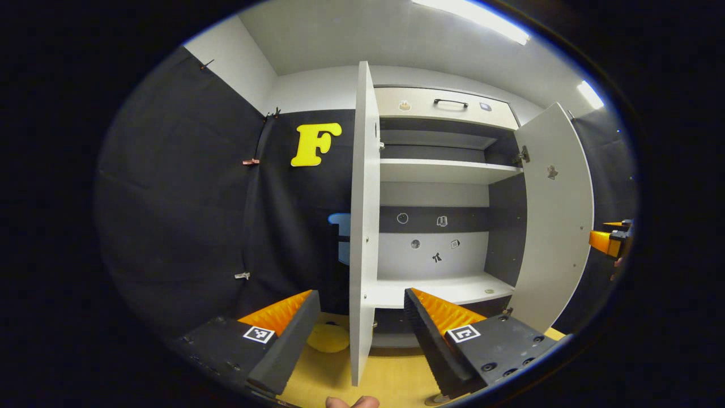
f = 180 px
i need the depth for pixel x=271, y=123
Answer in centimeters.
102.9

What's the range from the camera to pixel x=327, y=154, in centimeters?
98.9

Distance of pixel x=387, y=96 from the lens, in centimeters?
49.2

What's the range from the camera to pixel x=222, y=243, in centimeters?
66.8

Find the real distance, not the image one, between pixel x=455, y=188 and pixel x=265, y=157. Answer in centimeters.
107.8

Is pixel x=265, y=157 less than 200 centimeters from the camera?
yes

